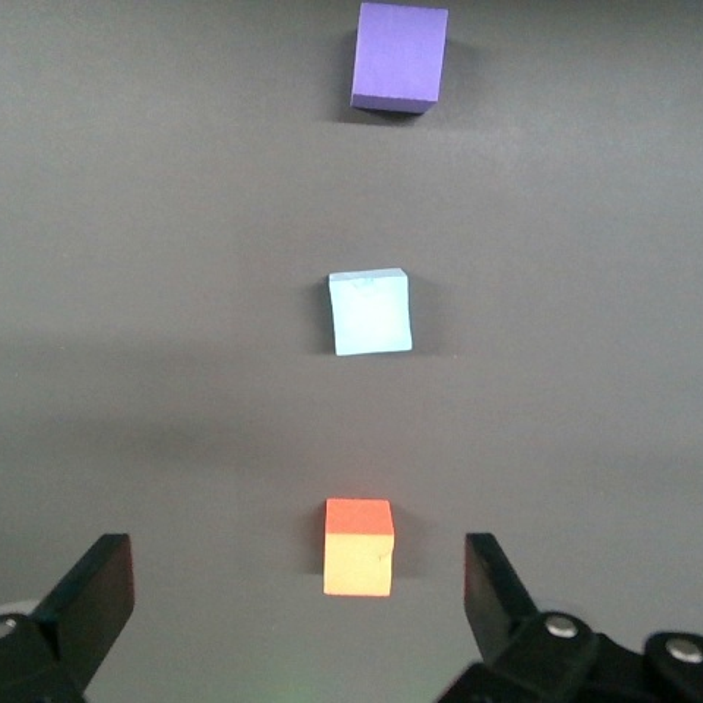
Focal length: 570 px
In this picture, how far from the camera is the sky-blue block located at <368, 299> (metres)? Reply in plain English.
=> 0.447m, roughly.
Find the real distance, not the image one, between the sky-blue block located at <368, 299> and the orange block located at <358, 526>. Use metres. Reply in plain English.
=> Close to 0.209m.
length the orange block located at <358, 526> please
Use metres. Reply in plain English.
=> Approximately 0.085m.
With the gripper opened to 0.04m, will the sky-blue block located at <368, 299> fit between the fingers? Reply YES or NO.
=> NO
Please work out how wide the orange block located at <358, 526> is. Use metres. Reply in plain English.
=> Around 0.060m across.
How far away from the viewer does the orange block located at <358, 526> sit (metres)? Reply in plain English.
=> I'd estimate 0.512m.
